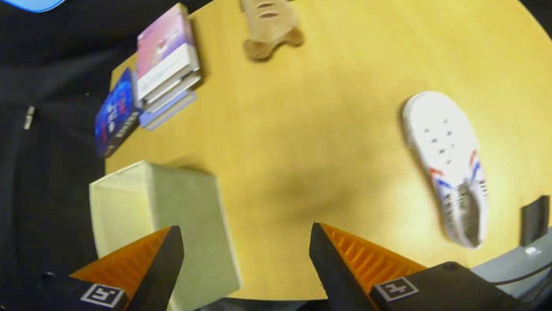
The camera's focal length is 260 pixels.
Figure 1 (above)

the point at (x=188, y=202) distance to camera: 380mm
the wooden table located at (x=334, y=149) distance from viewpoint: 393mm
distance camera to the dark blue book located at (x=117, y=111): 593mm
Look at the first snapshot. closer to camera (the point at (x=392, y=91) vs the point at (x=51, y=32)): the point at (x=392, y=91)
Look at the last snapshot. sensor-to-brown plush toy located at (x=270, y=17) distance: 412mm
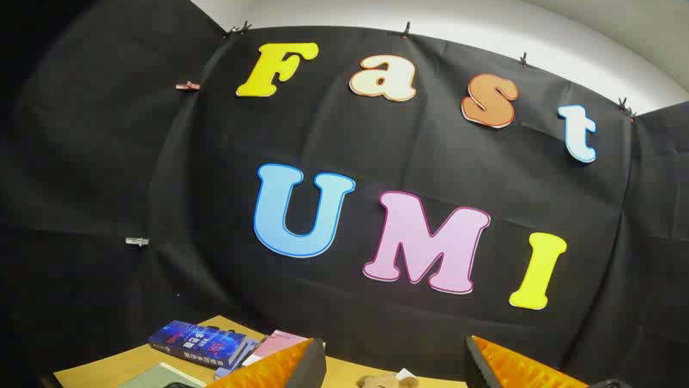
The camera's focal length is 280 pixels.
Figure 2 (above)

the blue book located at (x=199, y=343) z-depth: 604mm
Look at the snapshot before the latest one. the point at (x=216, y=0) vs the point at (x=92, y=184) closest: the point at (x=92, y=184)
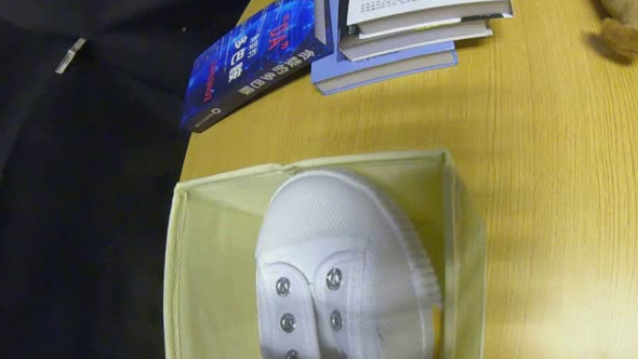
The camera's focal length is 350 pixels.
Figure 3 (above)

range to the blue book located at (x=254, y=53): 456mm
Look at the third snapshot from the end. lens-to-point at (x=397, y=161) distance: 347mm
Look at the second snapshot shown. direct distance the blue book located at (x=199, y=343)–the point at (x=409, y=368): 701mm
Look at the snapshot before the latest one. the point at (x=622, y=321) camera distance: 560mm
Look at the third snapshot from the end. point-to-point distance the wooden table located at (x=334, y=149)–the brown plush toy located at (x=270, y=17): 296mm
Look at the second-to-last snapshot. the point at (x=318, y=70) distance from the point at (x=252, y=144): 441mm
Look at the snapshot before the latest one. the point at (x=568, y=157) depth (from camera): 804mm
